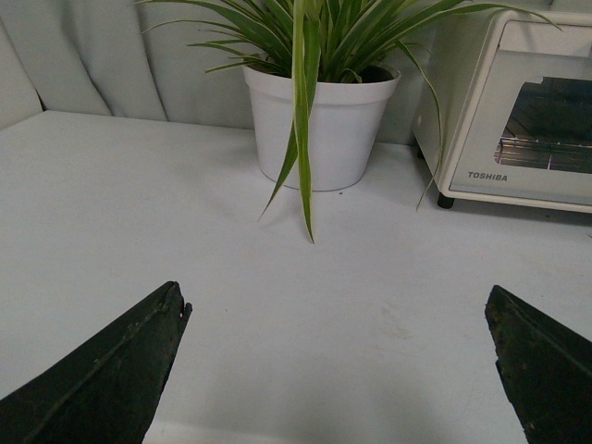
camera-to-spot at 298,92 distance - 31.1 cm.
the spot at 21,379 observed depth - 22.7 cm.
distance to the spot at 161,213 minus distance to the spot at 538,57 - 7.9 cm.
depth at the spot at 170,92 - 58.5 cm.
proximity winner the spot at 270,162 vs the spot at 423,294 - The spot at 423,294.
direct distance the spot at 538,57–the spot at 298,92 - 21.2 cm.
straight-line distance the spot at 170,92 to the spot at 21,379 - 47.4 cm.
